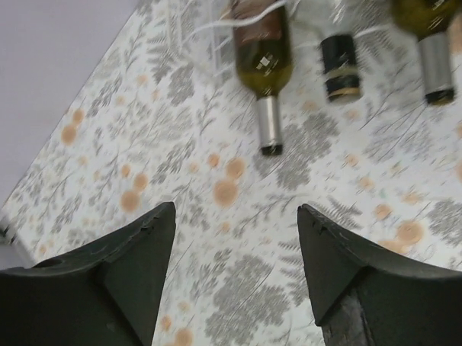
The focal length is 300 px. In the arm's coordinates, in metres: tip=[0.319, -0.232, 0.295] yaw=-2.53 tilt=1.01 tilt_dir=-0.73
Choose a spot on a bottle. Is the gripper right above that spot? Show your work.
Bottle: at (262, 42)
Where the gripper would land: (307, 204)
Gap right in the image: about -0.034 m
Gap up in the image: about 0.188 m
Image right, in the arm's axes = (cos(yaw), sin(yaw)) = (cos(-2.53), sin(-2.53)) = (-0.819, -0.574)
Image up, in the arm's axes = (-sin(yaw), cos(yaw)) = (0.574, -0.819)
Move = gap right * image right + gap up * image up = -0.034 * (-0.819, -0.574) + 0.188 * (0.574, -0.819) = (0.136, -0.134) m
New position = tip + move = (0.319, -0.232) + (0.136, -0.134) = (0.455, -0.366) m
Length of the move = sqrt(0.136^2 + (-0.134)^2) = 0.191 m
Lined up (within 0.02 m)? 0.191 >= 0.02, so no
